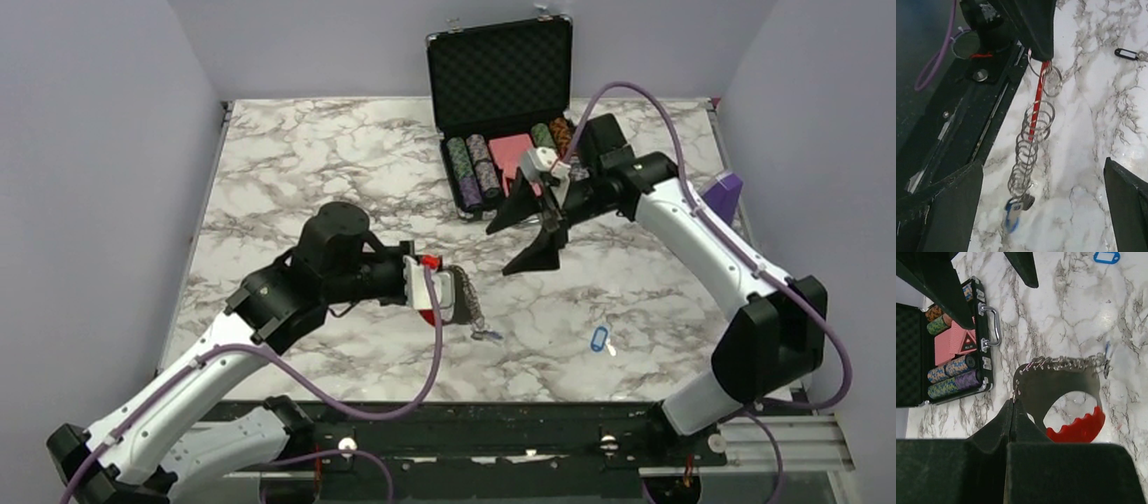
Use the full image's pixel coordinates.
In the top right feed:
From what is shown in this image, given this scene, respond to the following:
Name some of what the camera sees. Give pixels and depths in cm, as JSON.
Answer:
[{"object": "blue-tagged key", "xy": [1013, 215], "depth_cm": 38.0}]

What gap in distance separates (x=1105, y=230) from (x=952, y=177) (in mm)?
289

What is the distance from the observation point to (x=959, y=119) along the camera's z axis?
1.597 feet

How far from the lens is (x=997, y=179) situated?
0.414 meters

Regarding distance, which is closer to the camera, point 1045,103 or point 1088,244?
point 1088,244

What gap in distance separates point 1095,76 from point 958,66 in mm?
276

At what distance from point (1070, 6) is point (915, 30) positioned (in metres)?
0.361

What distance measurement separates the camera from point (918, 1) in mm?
697

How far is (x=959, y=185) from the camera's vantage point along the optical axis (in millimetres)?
118

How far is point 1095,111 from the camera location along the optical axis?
1.445ft

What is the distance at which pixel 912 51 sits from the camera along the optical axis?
0.605 metres

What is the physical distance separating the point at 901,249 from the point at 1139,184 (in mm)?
86

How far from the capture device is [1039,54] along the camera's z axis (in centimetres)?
18.2

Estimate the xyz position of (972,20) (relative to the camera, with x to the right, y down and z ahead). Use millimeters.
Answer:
(-83, -180, 462)

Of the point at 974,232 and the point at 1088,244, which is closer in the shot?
the point at 1088,244

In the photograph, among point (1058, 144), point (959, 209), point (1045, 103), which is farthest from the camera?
point (1045, 103)

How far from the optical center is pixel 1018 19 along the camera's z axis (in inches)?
6.74

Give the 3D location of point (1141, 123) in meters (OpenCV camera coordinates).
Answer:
(0.197, -0.004, 0.412)
